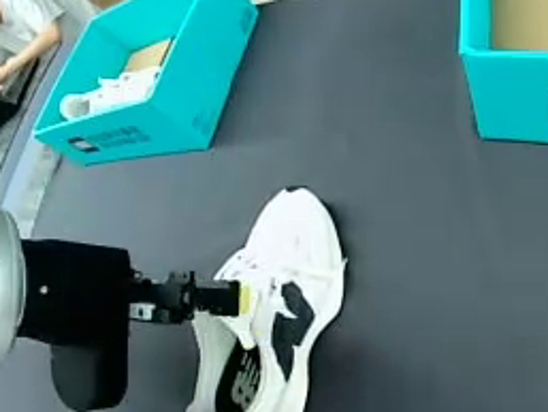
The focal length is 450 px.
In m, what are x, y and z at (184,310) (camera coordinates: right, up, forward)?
(-0.061, -0.069, 0.291)

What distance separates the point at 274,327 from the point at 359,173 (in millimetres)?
218

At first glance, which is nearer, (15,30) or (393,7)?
(393,7)

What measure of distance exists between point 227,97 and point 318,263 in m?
0.367

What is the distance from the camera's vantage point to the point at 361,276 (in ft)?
1.561

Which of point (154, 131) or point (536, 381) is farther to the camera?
point (154, 131)

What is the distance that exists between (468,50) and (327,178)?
0.243m

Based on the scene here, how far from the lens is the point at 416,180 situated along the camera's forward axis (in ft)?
1.606

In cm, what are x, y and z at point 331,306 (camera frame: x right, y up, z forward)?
(6.1, -10.6, 46.5)

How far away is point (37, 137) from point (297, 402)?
684 mm

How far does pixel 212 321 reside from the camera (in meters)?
0.424

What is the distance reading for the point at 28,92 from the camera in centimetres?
135.3

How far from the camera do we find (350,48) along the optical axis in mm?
630

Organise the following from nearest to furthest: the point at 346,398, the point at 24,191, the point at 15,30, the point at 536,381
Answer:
the point at 536,381, the point at 346,398, the point at 24,191, the point at 15,30

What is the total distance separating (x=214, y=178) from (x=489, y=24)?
0.436m

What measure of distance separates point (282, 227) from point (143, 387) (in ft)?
1.005

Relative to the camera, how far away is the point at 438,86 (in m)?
0.527

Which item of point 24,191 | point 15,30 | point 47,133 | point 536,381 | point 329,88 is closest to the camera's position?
point 536,381

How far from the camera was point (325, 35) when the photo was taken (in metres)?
0.670

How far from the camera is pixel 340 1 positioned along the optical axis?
0.693 m

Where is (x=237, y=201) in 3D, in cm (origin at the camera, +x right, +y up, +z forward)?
(-4.9, 0.6, 61.2)

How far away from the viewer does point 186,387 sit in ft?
1.742

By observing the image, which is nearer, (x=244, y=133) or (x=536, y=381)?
(x=536, y=381)
